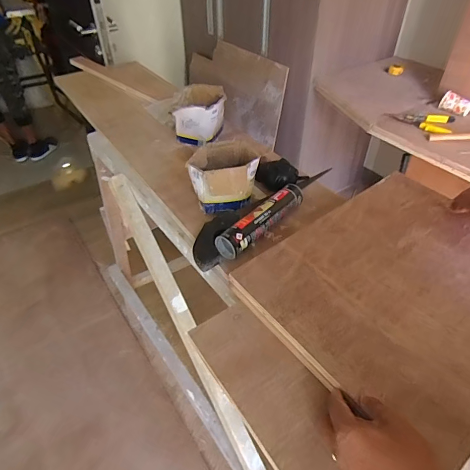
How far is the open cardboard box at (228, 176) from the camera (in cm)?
75.3
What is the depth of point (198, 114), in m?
0.90
